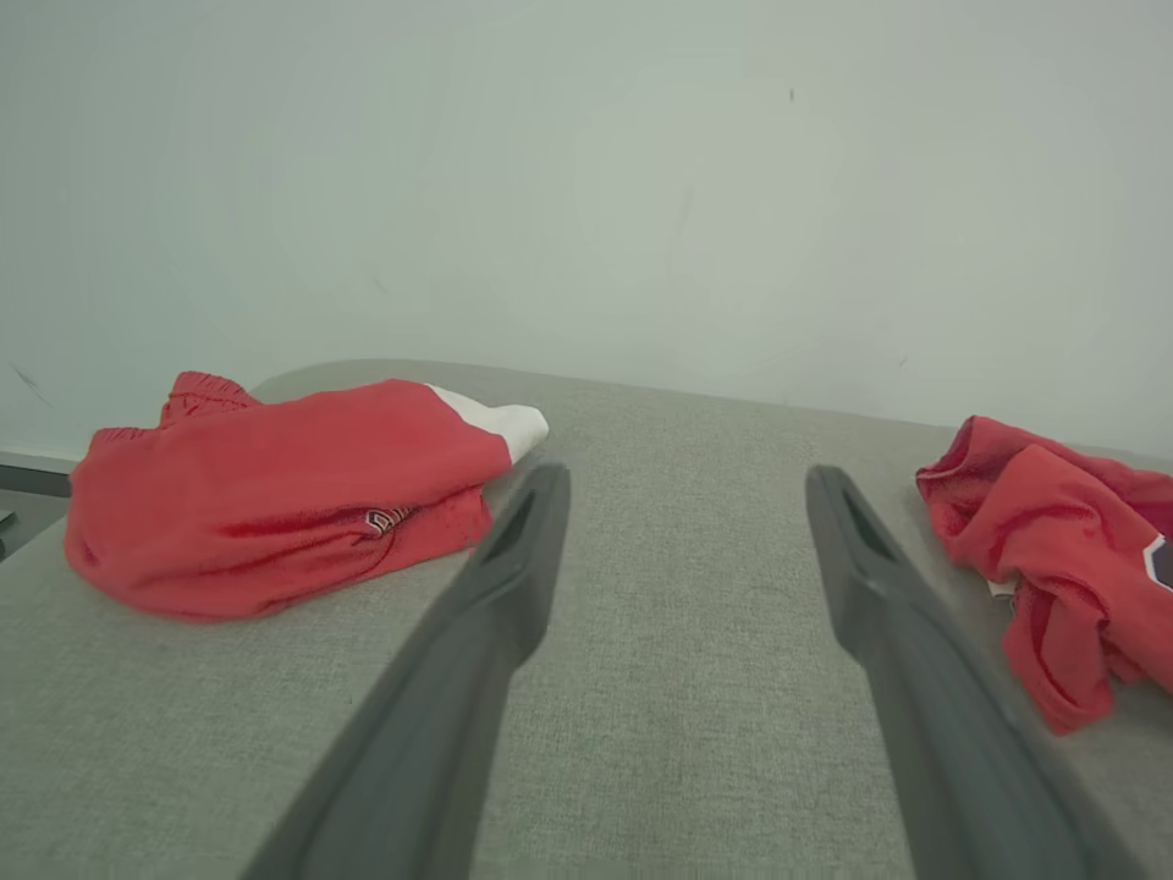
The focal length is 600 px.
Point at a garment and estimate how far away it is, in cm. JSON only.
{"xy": [249, 505], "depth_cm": 25.2}
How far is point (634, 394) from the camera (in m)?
0.48
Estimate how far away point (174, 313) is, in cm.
65.6
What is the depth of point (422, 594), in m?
0.27
